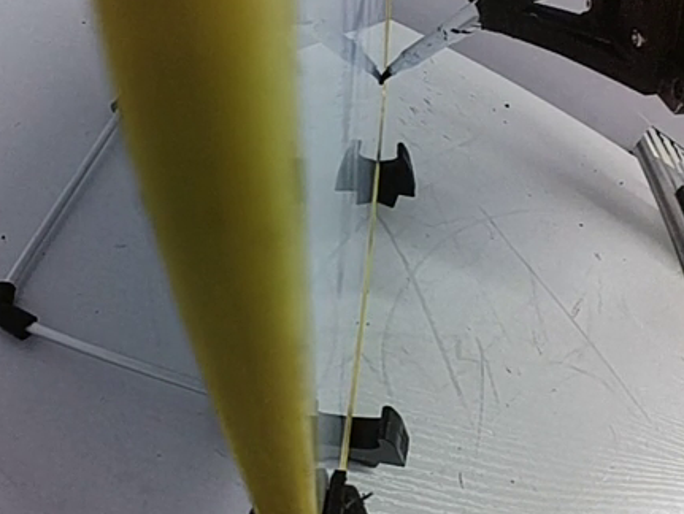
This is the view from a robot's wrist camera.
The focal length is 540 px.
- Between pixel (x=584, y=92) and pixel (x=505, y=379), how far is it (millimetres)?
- Approximately 406 mm.
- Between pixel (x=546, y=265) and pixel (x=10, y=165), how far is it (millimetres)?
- Approximately 319 mm.
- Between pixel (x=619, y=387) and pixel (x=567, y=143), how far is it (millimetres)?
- Approximately 254 mm.
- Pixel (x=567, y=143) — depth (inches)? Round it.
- Approximately 18 in.
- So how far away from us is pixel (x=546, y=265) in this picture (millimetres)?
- Approximately 341 mm.
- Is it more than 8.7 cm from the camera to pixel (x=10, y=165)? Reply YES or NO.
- YES.
